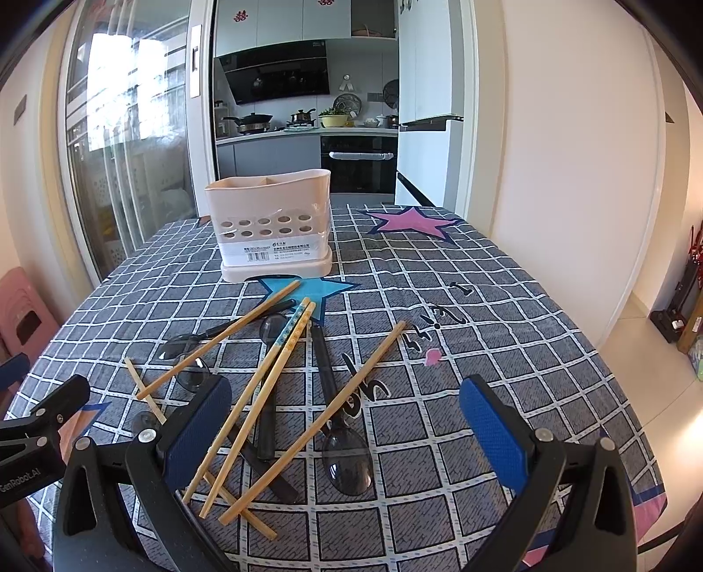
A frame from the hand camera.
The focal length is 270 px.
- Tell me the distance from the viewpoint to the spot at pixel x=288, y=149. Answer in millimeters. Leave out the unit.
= 1736
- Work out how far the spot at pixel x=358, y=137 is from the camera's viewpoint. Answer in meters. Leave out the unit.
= 1.694
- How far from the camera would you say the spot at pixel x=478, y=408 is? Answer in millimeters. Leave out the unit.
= 85
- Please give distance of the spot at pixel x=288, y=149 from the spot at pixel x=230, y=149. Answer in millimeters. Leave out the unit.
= 475
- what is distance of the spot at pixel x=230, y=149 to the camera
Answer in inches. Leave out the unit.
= 67.3
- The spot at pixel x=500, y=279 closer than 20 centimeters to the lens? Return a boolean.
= false
